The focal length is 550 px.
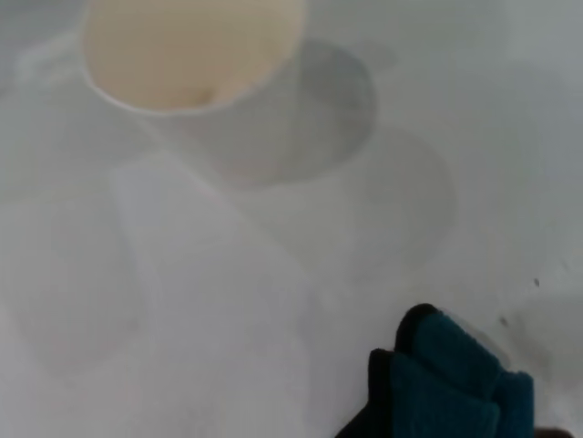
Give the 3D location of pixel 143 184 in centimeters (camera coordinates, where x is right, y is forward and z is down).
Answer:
(-7.5, 26.8, -1.7)

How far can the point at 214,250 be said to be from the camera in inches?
9.97

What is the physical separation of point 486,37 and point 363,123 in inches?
3.03

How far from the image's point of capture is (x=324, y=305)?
240mm

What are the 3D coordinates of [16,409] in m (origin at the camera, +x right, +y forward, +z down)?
(-0.120, 0.237, 0.081)

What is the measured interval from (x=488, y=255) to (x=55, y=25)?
25.8 centimetres

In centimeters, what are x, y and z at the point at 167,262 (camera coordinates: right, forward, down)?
(-6.0, 25.4, 1.9)

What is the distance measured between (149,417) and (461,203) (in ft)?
0.54

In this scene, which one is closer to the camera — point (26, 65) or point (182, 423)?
point (182, 423)

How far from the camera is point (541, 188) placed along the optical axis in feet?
0.82

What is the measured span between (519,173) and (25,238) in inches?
9.15

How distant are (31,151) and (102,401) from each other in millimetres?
131

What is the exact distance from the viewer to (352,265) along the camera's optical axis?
0.803 feet

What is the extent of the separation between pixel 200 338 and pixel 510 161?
0.527 feet

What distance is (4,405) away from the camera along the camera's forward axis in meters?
0.24

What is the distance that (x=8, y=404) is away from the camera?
23.8 centimetres

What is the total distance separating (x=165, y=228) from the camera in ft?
0.85

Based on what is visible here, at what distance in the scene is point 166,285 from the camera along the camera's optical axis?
0.25m

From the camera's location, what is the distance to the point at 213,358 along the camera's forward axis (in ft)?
0.78
